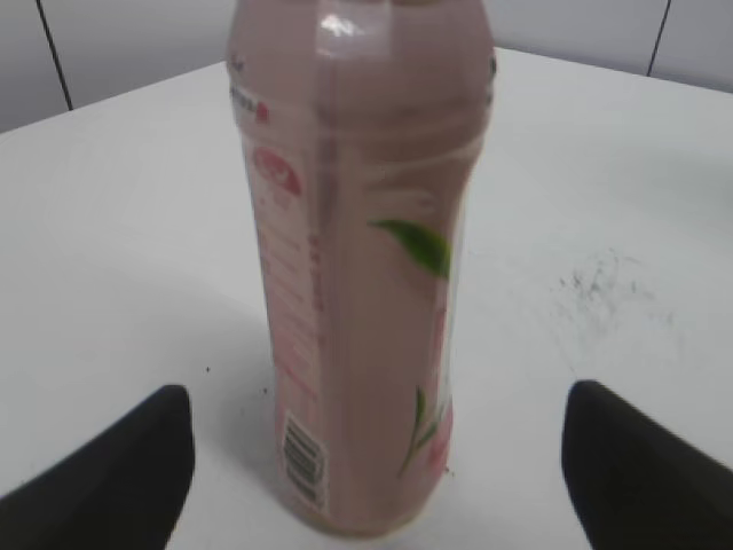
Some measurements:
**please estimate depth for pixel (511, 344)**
22.9cm

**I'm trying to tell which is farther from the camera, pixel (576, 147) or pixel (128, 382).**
Pixel (576, 147)

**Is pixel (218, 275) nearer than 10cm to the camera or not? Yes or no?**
No

